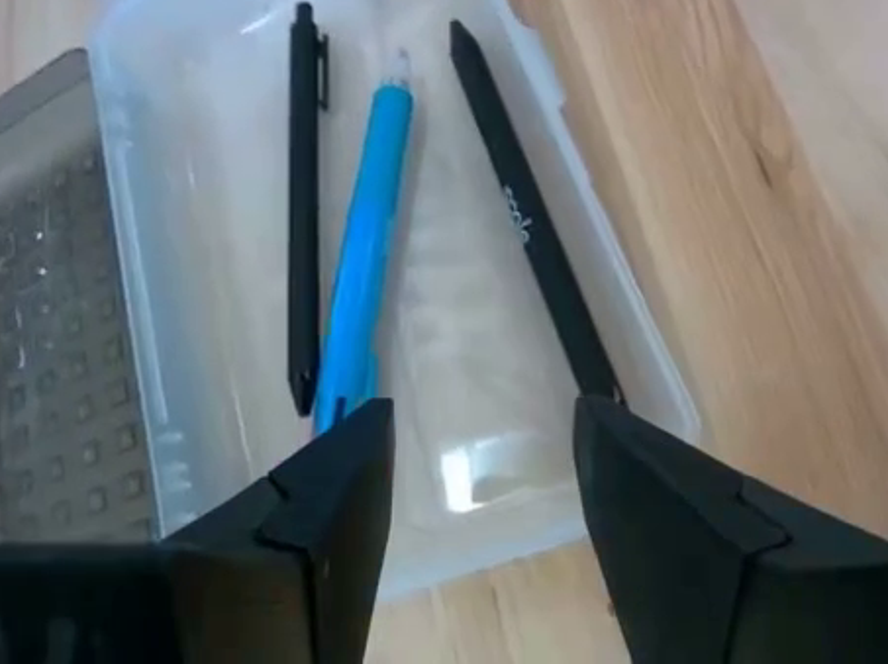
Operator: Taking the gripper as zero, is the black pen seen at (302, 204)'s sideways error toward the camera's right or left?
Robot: left
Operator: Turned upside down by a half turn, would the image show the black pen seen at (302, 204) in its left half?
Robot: no
